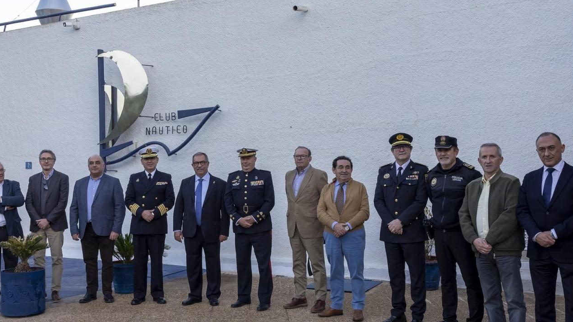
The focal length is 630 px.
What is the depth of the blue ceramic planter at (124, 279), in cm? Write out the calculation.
Opposite edges: (123, 262), (123, 294)
Real size ≈ 36.9 cm
Size in the image = 294 − 262 = 32 px
Distance from the camera = focal length × real size / size in the image = 630 × 36.9 / 32 = 726.5 cm
